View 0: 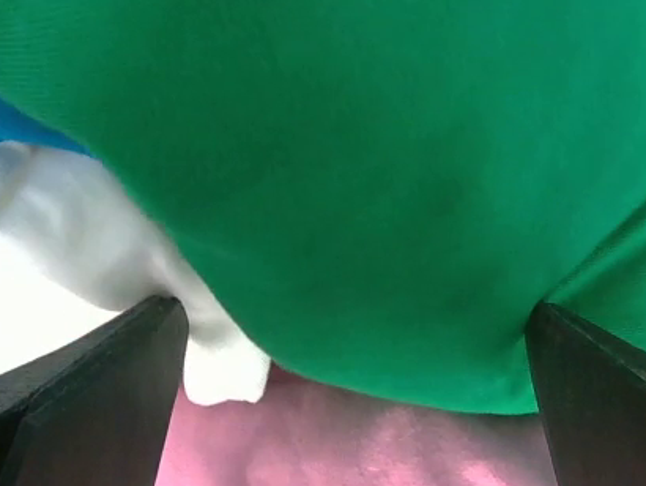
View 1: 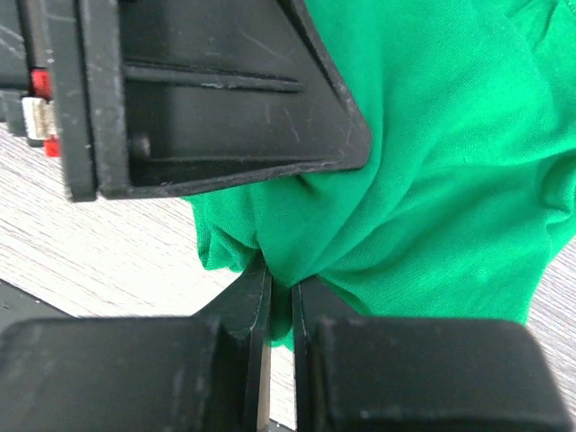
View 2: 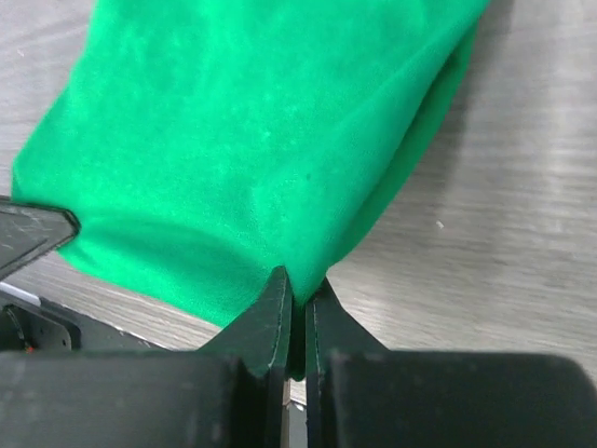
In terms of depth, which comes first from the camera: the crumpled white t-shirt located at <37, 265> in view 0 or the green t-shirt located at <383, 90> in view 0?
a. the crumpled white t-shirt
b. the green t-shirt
b
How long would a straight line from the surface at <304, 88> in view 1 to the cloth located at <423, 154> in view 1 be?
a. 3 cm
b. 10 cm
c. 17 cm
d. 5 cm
d
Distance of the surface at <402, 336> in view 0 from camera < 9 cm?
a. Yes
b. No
b
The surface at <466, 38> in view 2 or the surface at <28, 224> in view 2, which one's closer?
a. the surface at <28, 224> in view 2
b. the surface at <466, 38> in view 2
b
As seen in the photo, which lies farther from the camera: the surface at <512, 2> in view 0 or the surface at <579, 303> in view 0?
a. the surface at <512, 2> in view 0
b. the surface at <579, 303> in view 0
b
